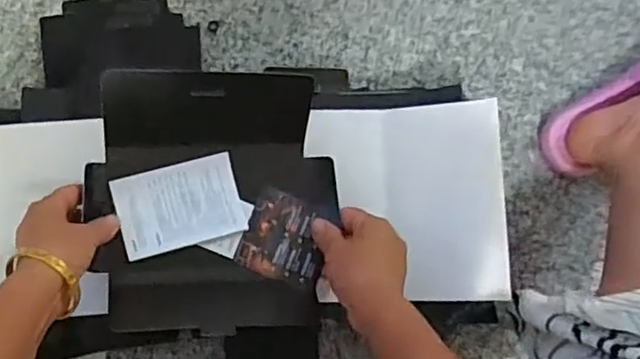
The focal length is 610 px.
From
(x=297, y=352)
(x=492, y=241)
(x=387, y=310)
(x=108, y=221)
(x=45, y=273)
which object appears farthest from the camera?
(x=297, y=352)

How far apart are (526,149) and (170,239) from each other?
0.399 meters

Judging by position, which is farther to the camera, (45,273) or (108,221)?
(108,221)

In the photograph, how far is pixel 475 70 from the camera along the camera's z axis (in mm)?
707

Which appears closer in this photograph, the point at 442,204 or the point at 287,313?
the point at 287,313

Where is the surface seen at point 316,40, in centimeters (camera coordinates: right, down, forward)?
(-0.7, -14.9, 67.4)

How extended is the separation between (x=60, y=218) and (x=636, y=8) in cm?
65.0

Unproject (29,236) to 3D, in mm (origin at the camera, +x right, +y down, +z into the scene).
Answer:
(-217, 42, 425)

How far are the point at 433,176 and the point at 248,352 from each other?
254 millimetres

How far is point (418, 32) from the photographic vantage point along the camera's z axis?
700mm

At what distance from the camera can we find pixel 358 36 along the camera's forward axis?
0.686 meters

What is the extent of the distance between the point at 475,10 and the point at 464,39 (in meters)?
0.035

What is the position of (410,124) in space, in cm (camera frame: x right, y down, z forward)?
(8.0, -5.0, 59.8)

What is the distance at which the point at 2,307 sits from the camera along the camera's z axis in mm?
347

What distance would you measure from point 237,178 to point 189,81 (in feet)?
0.305

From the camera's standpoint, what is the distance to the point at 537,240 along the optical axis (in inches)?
27.46

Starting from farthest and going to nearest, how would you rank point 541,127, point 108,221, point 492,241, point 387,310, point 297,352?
point 541,127 → point 297,352 → point 492,241 → point 108,221 → point 387,310

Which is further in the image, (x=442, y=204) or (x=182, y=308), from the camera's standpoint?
(x=442, y=204)

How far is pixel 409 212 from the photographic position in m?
0.601

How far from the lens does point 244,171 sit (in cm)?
53.3

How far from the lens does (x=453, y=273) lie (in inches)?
22.91

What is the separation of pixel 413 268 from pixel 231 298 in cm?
18.0

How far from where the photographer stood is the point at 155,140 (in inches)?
20.14
